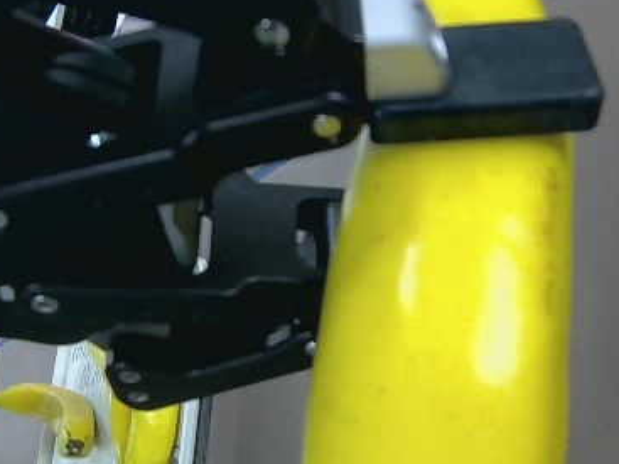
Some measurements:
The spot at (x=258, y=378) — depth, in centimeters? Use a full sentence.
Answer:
The distance between the lens and the spot at (x=258, y=378) is 19.0 centimeters.
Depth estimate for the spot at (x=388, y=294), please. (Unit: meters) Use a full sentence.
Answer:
The spot at (x=388, y=294) sits 0.125 meters from the camera.
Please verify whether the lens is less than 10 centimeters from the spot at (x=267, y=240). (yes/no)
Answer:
no
